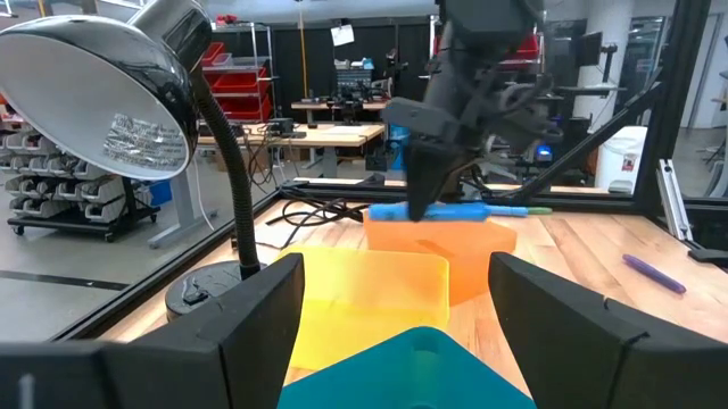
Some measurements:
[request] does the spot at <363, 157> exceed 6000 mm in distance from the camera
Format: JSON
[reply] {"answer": false}
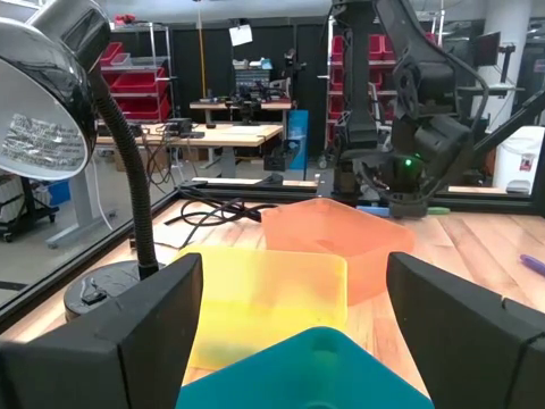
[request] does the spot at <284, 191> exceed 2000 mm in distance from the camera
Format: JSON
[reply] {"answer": false}
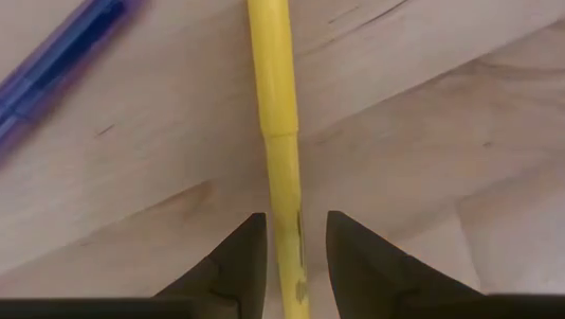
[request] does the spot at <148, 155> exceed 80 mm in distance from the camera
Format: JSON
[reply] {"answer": true}
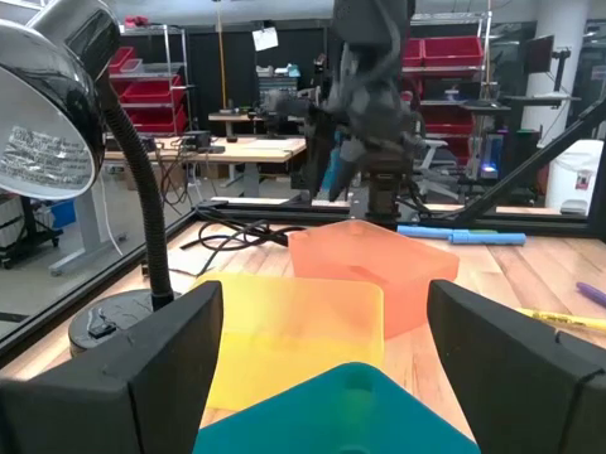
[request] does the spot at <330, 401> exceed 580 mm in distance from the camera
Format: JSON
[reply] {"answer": false}
